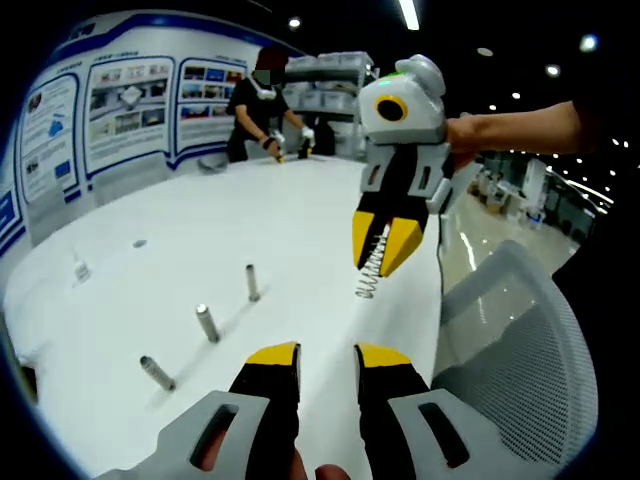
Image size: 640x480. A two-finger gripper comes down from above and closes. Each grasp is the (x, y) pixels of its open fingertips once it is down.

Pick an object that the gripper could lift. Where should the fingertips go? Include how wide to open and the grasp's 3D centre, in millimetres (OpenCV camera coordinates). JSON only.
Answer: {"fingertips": [[194, 331], [223, 320]], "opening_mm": 38, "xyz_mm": [-130, 92, 204]}

